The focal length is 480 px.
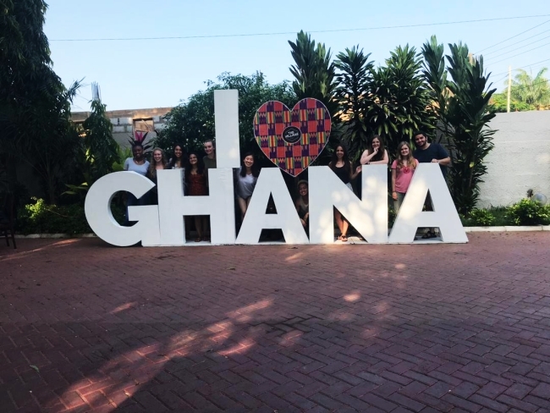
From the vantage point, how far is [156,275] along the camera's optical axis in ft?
21.2

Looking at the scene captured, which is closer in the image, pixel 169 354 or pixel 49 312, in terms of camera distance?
pixel 169 354

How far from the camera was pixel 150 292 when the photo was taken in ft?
18.5

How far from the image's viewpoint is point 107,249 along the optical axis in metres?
8.56

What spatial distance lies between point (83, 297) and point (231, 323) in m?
2.05

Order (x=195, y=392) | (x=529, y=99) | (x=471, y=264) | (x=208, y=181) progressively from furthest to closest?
(x=529, y=99) > (x=208, y=181) > (x=471, y=264) > (x=195, y=392)

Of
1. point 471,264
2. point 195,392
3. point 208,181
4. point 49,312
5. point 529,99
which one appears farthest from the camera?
point 529,99

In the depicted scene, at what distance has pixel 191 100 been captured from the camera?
1056 cm

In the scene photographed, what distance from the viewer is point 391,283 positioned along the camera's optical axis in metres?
5.70

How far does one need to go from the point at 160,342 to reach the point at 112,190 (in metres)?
5.03

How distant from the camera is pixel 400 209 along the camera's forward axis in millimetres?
8172

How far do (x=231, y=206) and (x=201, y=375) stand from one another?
511cm

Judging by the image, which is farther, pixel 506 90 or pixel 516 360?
pixel 506 90

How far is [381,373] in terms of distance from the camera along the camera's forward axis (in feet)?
11.2

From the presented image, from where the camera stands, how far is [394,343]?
3938mm

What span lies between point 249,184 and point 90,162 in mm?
4392

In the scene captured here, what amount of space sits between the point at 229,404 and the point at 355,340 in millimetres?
1358

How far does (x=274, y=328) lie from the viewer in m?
4.34

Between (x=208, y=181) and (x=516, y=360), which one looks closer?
(x=516, y=360)

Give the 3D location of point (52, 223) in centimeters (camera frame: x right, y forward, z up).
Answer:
(-474, 1027, -35)

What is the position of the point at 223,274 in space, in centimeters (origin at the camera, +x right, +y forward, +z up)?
(-68, 640, -90)

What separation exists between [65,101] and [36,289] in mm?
6307

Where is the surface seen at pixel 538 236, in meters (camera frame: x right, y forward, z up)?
(4.65, 8.52, -0.53)
